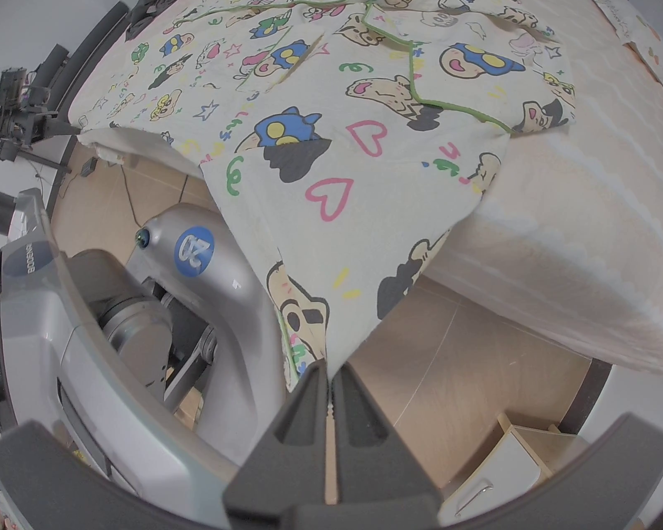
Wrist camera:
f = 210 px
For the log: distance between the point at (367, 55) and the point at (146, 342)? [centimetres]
About 35.9 centimetres apart.
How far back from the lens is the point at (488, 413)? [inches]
Approximately 18.2 inches.
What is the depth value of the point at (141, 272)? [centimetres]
Its depth is about 38.0 centimetres.
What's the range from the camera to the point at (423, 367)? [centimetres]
50.7 centimetres.
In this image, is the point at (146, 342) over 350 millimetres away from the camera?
No.
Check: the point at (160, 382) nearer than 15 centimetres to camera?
No.
